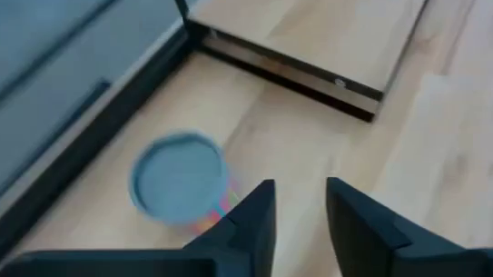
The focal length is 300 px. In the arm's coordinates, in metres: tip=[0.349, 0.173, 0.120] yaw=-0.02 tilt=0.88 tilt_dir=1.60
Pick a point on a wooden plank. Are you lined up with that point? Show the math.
Wooden plank: at (324, 19)
Where the gripper would land, going straight down: (296, 252)
Offset right in the picture ≈ 0.032 m
Offset up in the picture ≈ 0.192 m
Picture right, in the arm's axes = (cos(yaw), sin(yaw)) = (cos(-0.02), sin(-0.02)) = (1.000, -0.020)
Picture up, in the arm's axes = (-sin(yaw), cos(yaw)) = (0.020, 1.000)
Move = offset right * picture right + offset up * picture up = 0.032 * (1.000, -0.020) + 0.192 * (0.020, 1.000) = (0.036, 0.191) m
Goal = tip + move = (0.349, 0.173) + (0.036, 0.191) = (0.385, 0.364) m
Distance to move = sqrt(0.036^2 + 0.191^2) = 0.194 m
Lined up (within 0.02 m)? 0.194 >= 0.02, so no
